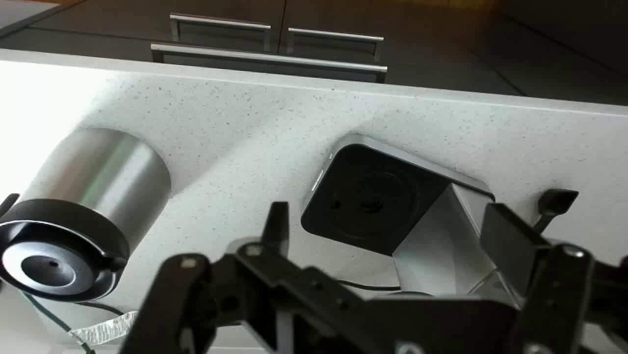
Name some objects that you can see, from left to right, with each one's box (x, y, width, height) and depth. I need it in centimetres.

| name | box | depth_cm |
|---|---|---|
| silver electric kettle | [0, 128, 171, 174] | 36.7 |
| dark drawer cabinet | [151, 43, 235, 40] | 47.1 |

